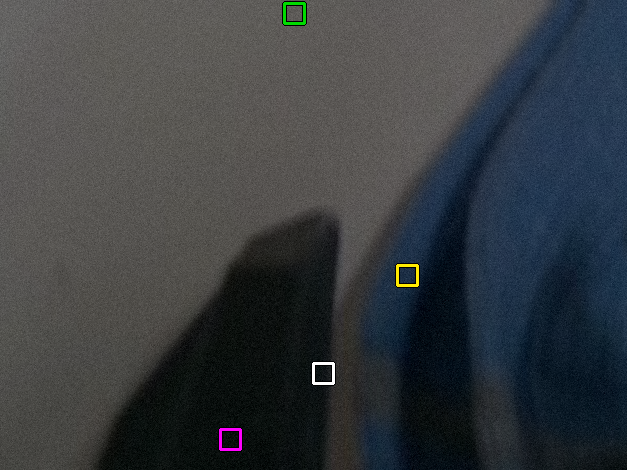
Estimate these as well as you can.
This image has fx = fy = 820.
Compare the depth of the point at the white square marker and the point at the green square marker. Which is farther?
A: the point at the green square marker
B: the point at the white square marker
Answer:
A
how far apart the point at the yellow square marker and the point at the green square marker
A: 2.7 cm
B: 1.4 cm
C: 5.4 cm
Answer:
C
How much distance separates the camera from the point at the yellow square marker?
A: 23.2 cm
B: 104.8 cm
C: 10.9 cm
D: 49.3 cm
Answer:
C
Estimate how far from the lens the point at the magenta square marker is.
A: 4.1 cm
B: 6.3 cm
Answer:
B
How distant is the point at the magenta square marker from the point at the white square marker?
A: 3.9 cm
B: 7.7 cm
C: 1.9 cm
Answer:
C
